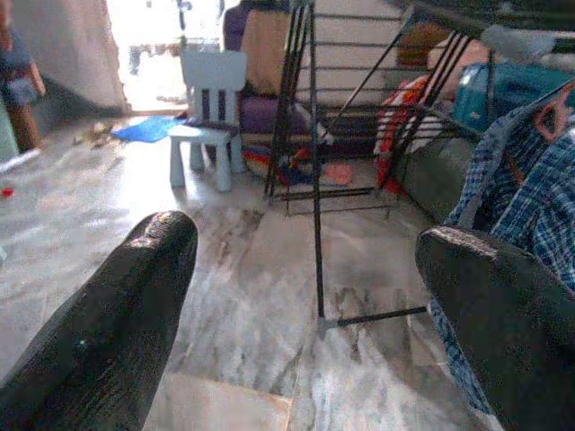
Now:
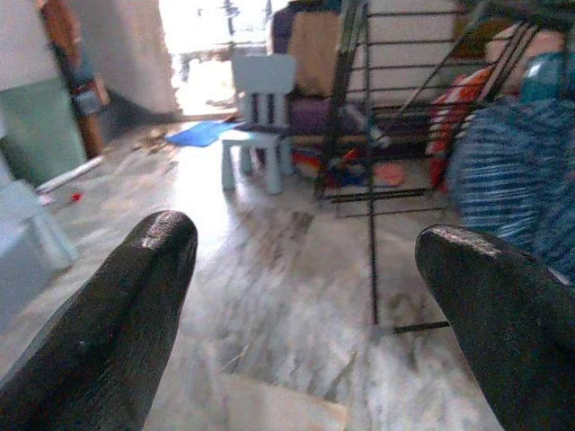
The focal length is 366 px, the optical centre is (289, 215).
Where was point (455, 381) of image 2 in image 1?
[394, 368]
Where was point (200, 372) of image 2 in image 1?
hidden
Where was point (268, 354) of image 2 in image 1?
[214, 351]
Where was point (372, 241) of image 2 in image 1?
[319, 238]
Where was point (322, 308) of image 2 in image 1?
[270, 303]
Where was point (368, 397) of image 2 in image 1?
[313, 388]
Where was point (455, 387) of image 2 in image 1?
[394, 374]
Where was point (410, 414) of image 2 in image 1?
[352, 402]
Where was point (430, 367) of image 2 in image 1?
[372, 357]
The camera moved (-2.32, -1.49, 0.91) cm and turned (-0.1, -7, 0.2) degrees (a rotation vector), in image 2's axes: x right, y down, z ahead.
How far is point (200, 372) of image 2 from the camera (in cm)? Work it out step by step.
In image 1: hidden, so can't triangulate
Depth by eye ≈ 99.2 cm
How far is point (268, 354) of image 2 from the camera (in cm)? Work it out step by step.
In image 1: (214, 351)
Lens distortion: small
With the camera's turn undone = (214, 351) rotated by (0.1, 7, -0.2) degrees = (260, 348)
Disparity in x = 260 - 268 = -8 px, too small to triangulate
Depth by eye ≈ 104.3 cm
